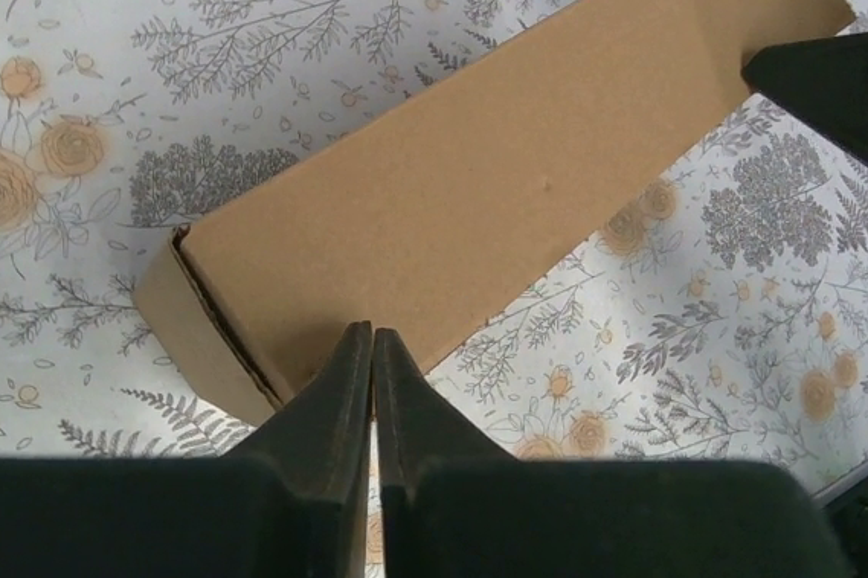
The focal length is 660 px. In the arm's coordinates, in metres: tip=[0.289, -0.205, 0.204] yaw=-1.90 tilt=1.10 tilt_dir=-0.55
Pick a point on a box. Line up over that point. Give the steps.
Box: at (385, 235)
Going straight down, the gripper lands at: (223, 358)
Gap right in the image: about 0.005 m
Gap up in the image: about 0.025 m
Image right, in the arm's axes = (cos(yaw), sin(yaw)) = (cos(-1.90), sin(-1.90)) = (-0.323, -0.946)
Image up, in the arm's axes = (-sin(yaw), cos(yaw)) = (0.946, -0.323)
Move = gap right * image right + gap up * image up = 0.005 * (-0.323, -0.946) + 0.025 * (0.946, -0.323) = (0.022, -0.013) m
Target = tip + move = (0.289, -0.205) + (0.022, -0.013) = (0.311, -0.218) m
Length of the move = sqrt(0.022^2 + (-0.013)^2) = 0.026 m
Already lined up (within 0.02 m)? 0.026 >= 0.02, so no
